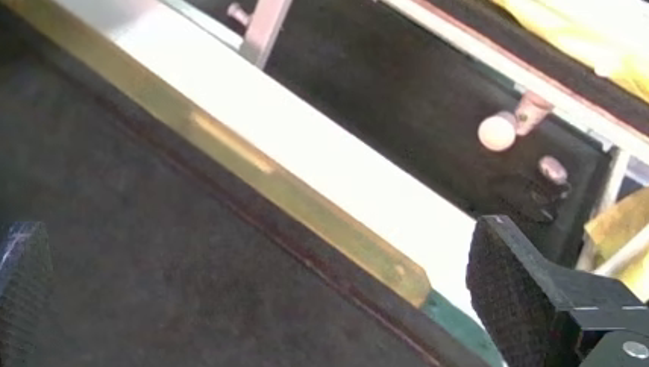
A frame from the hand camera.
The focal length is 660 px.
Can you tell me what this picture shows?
A close, tilted view past dark gripper fingers of a bright white strip with a yellowish edge, dark surfaces on either side, and a few small pale objects and some yellow material to the right.
What is the depth value of pixel (320, 284)? Give it in mm. Digits only.
473
Which of the point located at (213, 348) and pixel (516, 147) is at the front, depth-wise?
point located at (213, 348)
What's the depth to pixel (611, 0)? Give it in mm. Digits only.
1027
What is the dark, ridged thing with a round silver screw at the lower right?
A gripper finger.
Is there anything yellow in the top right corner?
Yes, some bright yellow material.
